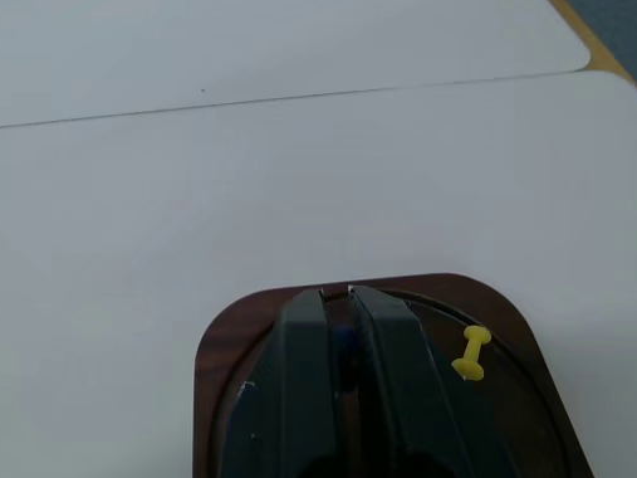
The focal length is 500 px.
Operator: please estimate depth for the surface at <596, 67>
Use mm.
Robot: ~244mm.
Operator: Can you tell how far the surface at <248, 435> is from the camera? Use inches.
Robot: ~2.4in.
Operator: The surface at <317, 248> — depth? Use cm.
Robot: ~16.8cm.
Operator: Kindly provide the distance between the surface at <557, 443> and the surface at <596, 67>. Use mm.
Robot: ~190mm.
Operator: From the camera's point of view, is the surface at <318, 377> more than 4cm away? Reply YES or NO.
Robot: YES.
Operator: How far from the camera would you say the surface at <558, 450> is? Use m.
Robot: ~0.126m.
